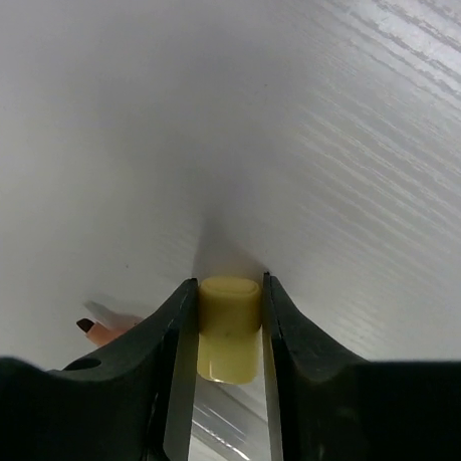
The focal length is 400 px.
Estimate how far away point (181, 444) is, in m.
0.10
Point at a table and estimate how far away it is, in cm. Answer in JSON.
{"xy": [405, 142], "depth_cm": 12.8}
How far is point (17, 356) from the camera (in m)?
0.18
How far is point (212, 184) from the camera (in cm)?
13.9
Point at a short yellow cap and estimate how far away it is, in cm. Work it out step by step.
Location: (228, 332)
Edges: (227, 383), (230, 276)
Size in the image = √((230 − 227)² + (383 − 276)²) = 107 px
Real size ≈ 3.8 cm
Depth = focal length × real size ÷ size in the image = 400 × 3.8 ÷ 107 = 14.2 cm
